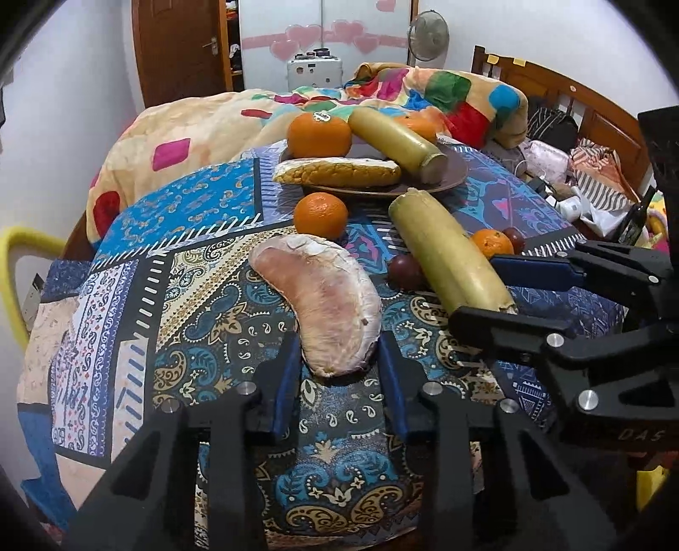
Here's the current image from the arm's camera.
Operator: Where along the depth axis is the colourful quilt at 425,93, counting from the camera? Write numbers in words.
Robot: Sixty-four centimetres
Operator: Which is closer: pixel 398,485, pixel 431,329?
Robot: Pixel 398,485
Operator: Which is further into the scene, pixel 461,159 or pixel 138,156?
Robot: Pixel 138,156
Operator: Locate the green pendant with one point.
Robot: No green pendant visible
